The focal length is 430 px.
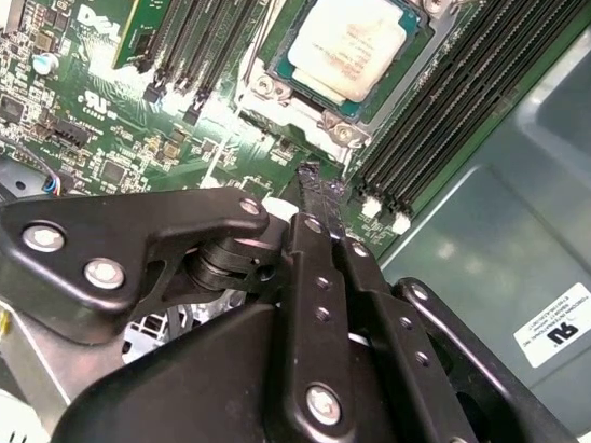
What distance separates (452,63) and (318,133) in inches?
2.78

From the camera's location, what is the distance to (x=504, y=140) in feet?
0.717

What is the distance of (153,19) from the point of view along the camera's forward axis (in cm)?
18.2

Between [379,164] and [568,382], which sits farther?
[379,164]

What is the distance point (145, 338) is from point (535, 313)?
0.168 m

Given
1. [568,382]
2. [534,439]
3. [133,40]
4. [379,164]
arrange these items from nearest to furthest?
[534,439], [568,382], [133,40], [379,164]

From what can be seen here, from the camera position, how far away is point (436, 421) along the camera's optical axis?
7.0 centimetres

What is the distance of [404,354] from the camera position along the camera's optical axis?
84 millimetres

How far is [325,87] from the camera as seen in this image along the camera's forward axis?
207 mm

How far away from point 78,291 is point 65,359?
0.011 meters

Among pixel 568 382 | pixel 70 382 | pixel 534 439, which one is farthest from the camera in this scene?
pixel 568 382

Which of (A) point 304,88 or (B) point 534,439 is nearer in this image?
(B) point 534,439

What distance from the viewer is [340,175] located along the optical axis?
0.239 metres

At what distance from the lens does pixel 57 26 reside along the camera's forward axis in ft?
0.634

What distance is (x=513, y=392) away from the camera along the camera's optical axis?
3.82 inches

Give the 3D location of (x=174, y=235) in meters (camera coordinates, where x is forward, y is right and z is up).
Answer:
(0.090, -0.026, -0.003)

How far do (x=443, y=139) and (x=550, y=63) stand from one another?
5.8 centimetres

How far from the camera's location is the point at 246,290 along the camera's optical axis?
113 millimetres

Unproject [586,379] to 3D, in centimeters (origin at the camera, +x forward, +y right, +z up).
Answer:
(13.3, 8.9, -4.9)

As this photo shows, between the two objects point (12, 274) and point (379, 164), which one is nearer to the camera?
point (12, 274)

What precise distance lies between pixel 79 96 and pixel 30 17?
0.128ft

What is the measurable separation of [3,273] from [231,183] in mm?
180

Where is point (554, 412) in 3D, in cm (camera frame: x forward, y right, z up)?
(13.7, 8.2, -6.0)
